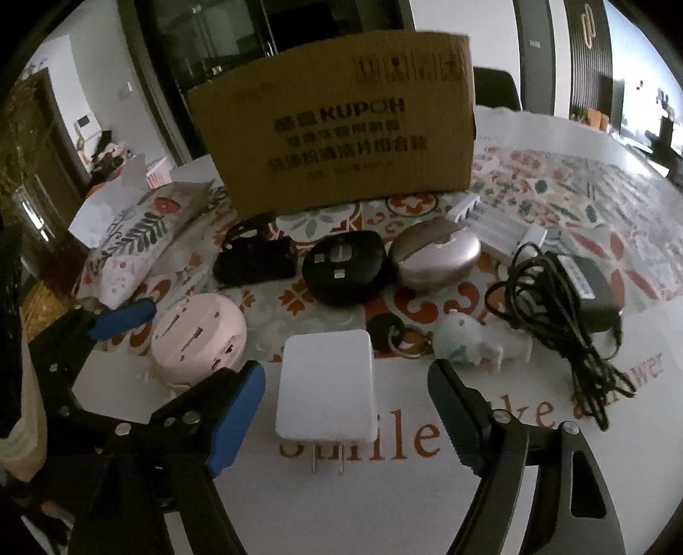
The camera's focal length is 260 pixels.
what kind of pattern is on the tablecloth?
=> it has a colourful pattern of flowers and leaves, with a plain pale border that has lettering on it.
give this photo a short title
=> gripper over a cluttered table
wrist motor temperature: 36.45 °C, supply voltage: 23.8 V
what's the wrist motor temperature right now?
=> the wrist motor is at 36.45 °C.
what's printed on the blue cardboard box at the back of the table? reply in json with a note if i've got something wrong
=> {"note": "the cardboard box is brown, not blue", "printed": "dark chinese characters and the word KUPOH, or something close to it"}
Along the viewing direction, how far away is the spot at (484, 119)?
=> 38.0 cm
